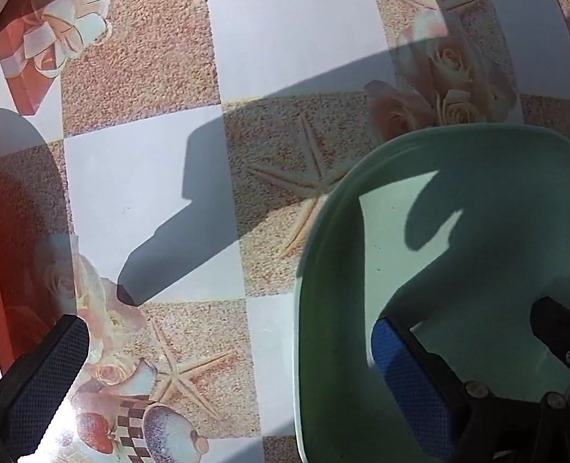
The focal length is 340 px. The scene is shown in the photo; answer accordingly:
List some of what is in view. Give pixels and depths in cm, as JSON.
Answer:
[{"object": "green plate", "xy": [445, 286], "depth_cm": 11.1}, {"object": "tablecloth", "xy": [292, 12], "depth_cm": 11.4}]

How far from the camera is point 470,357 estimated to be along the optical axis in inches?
4.41

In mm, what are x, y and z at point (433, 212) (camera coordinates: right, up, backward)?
(52, 6, -108)

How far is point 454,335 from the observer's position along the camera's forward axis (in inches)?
4.42

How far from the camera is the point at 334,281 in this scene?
109 mm

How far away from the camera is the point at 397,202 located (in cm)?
10.8

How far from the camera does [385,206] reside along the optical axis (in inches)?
4.24

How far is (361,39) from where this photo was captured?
0.117m

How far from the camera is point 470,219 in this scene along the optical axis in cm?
10.8

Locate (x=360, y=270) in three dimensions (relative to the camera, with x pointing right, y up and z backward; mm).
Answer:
(25, -13, -111)

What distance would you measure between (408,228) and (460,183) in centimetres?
2.5

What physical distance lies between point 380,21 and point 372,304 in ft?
0.361

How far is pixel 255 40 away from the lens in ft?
0.379
